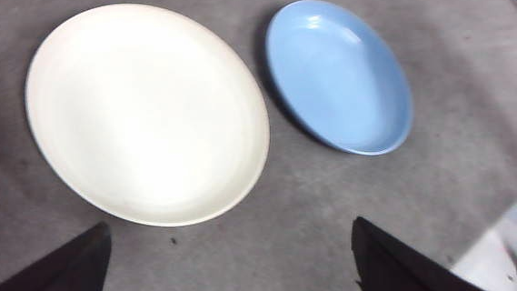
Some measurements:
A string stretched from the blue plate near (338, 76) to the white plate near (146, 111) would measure 252 mm.
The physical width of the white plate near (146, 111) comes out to 201 mm.
